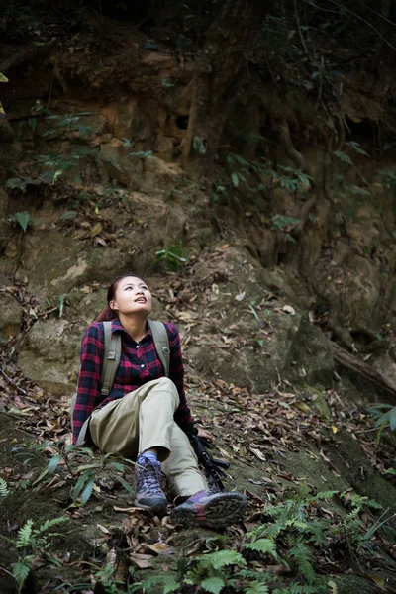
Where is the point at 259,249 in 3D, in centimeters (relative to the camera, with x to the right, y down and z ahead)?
(100, -76, 916)

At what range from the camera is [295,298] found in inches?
360

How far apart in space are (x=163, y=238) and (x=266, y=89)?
362 centimetres

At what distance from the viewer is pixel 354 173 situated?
36.9ft

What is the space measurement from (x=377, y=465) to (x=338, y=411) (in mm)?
909

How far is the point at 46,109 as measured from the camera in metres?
8.07

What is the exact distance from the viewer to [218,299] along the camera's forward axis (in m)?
7.62

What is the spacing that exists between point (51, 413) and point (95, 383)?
1.53m

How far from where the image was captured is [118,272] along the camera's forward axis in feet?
24.2

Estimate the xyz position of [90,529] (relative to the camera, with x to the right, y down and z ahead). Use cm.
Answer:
(-61, 132, 322)

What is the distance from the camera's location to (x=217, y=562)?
2.76 m

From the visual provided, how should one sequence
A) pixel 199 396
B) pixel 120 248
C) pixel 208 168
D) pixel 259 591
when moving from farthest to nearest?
pixel 208 168, pixel 120 248, pixel 199 396, pixel 259 591

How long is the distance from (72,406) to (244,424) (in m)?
2.14

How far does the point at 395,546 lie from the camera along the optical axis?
4.67 m

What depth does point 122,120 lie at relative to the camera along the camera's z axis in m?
8.38

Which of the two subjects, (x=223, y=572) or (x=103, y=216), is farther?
(x=103, y=216)

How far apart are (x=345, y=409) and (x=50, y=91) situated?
238 inches

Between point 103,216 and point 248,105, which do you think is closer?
point 103,216

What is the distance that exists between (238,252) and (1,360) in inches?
145

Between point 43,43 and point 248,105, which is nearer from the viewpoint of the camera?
point 43,43

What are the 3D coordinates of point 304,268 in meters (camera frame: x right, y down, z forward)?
(1.86, -0.49, 9.91)

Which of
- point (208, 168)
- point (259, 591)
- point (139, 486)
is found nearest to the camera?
point (259, 591)

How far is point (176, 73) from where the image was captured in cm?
844
